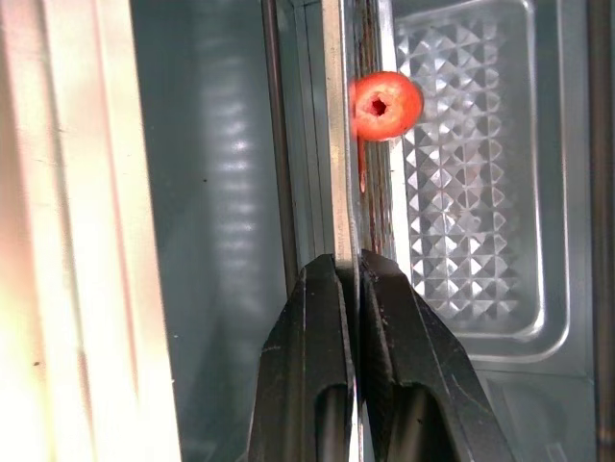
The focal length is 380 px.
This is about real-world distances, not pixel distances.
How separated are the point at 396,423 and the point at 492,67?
0.28m

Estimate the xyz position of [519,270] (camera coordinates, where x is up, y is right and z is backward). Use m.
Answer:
(-0.028, 0.150, -0.261)

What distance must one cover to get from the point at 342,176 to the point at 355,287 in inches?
0.93

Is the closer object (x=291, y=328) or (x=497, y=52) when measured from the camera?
(x=291, y=328)

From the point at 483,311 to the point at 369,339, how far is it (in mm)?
238

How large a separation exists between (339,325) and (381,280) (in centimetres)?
1.5

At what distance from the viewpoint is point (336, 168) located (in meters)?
0.08

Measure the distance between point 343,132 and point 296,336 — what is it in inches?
1.67

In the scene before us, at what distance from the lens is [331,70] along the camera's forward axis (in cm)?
8.1

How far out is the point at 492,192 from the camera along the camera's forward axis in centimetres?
26.4

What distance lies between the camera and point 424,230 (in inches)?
11.22

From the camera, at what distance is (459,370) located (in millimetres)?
61

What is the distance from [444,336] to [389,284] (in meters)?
0.01

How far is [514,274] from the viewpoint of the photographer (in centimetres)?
26.2

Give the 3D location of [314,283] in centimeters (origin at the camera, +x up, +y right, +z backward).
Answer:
(-1.0, 0.2, -7.5)

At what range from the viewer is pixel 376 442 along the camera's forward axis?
0.07 m

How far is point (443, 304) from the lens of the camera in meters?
0.28

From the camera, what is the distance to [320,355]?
0.06 meters

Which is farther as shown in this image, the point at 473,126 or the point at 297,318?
the point at 473,126

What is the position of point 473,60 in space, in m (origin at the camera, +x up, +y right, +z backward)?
(0.121, 0.121, -0.267)

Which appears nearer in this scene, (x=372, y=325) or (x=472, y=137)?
(x=372, y=325)
